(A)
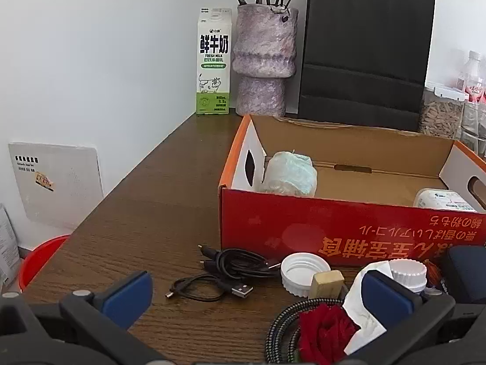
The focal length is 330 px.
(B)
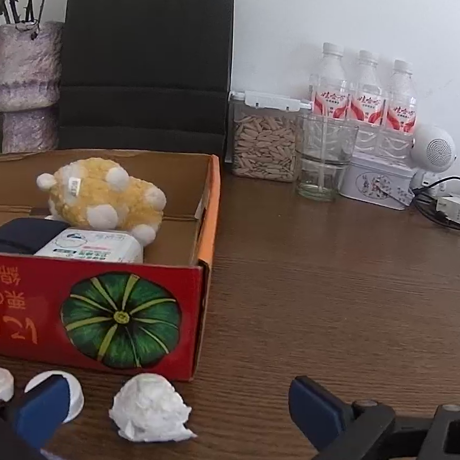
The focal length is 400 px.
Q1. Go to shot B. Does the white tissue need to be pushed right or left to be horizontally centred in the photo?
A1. right

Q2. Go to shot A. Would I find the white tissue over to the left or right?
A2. right

